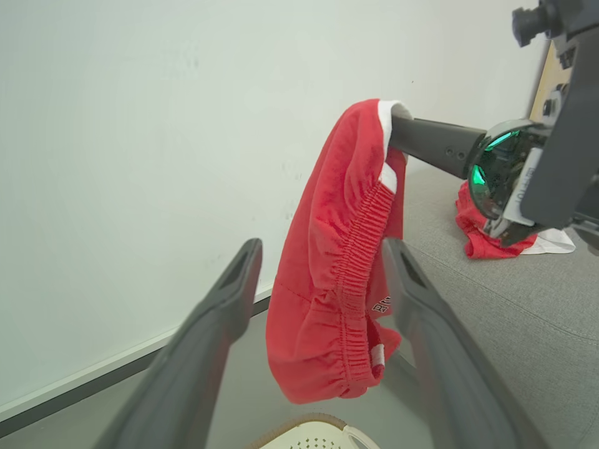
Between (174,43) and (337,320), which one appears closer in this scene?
(337,320)

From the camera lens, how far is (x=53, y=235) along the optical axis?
496 millimetres

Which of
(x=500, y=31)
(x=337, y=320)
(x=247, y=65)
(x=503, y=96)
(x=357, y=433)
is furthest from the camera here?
(x=503, y=96)

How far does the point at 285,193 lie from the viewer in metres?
0.726

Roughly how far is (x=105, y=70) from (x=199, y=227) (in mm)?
308

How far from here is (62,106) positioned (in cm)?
45.0

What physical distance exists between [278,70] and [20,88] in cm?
41.1

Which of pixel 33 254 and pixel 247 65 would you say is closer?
pixel 33 254

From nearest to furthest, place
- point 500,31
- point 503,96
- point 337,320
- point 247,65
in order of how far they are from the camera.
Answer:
1. point 337,320
2. point 247,65
3. point 500,31
4. point 503,96

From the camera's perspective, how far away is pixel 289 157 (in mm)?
697

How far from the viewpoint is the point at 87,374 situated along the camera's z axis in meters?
0.593

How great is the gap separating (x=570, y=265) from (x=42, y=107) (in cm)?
80.4

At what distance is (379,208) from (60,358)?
68.8cm

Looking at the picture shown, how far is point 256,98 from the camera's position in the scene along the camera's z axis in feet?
1.989

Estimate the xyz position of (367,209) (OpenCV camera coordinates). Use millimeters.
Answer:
(41, -9, 175)

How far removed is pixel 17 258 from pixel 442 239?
693 mm

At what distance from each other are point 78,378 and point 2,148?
0.440m

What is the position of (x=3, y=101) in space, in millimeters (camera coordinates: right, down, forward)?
(-401, -167, 412)

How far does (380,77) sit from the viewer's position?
75.9 cm

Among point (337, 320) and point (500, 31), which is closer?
point (337, 320)

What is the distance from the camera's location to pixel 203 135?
0.577 m

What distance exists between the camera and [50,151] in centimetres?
46.0

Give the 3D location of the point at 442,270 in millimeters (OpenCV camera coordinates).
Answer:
(232, 75, 462)
